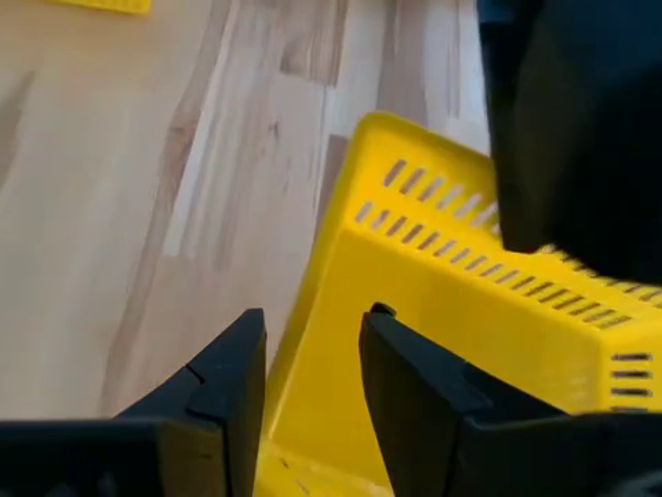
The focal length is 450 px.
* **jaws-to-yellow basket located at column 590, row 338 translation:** 5.8 inches to the right / 2.5 inches down / 3.8 inches forward
